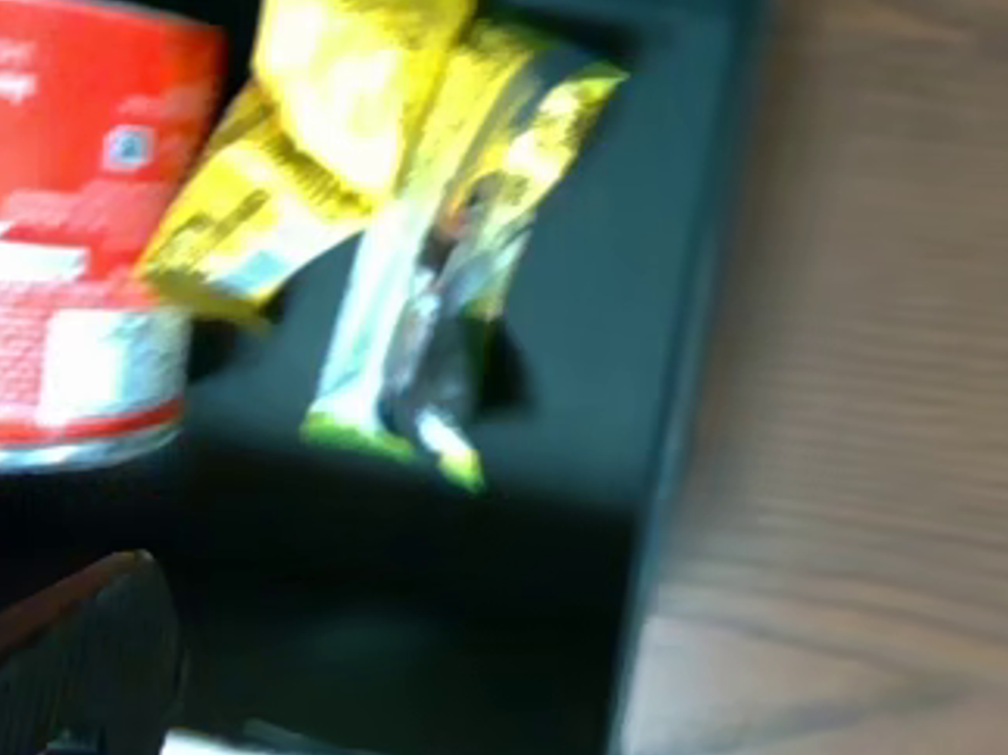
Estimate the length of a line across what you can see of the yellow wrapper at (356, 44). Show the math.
Actual size ≈ 4.3 cm
Endpoints: (264, 5), (439, 80)
Size in pixels = √((439 − 264)² + (80 − 5)²) = 190 px
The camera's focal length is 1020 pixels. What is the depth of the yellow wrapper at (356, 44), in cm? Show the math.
Distance = focal length × actual size ÷ size in pixels = 1020 × 4.3 ÷ 190 = 23.1 cm
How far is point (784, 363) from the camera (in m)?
0.279
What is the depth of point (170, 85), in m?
0.223
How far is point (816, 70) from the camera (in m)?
0.271
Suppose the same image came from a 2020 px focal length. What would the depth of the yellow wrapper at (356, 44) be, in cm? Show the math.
Distance = focal length × actual size ÷ size in pixels = 2020 × 4.3 ÷ 190 = 45.7 cm
